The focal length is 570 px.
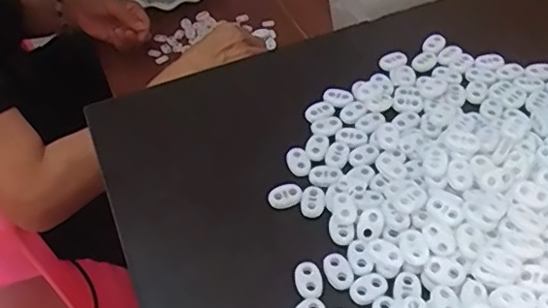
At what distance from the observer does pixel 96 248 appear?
83.2 centimetres

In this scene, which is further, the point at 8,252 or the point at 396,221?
the point at 8,252

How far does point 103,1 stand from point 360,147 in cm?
55.7

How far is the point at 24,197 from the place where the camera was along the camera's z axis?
1.851ft

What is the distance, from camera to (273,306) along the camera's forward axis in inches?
12.79

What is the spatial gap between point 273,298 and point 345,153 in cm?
11.8

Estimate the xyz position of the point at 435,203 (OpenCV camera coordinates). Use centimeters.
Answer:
(9.8, 3.0, 34.7)

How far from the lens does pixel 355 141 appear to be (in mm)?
401

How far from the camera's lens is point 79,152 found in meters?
0.578

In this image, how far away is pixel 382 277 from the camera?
334mm

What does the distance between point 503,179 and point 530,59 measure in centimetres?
14.6

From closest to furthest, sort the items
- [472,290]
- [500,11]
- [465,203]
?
[472,290], [465,203], [500,11]

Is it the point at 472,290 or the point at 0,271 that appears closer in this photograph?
the point at 472,290

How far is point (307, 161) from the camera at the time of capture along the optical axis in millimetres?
391

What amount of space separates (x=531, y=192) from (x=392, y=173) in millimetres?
82

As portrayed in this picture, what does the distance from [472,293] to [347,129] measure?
0.472 feet

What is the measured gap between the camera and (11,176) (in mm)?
569

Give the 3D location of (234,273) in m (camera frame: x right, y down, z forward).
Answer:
(-0.024, 0.072, 0.344)

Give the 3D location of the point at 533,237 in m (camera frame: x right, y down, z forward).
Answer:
(0.146, 0.047, 0.325)

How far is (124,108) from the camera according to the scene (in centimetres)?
43.7

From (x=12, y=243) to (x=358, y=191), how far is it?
0.606m

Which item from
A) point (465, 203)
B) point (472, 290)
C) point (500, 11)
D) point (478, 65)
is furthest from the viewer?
point (500, 11)

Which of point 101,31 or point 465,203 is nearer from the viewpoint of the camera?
point 465,203
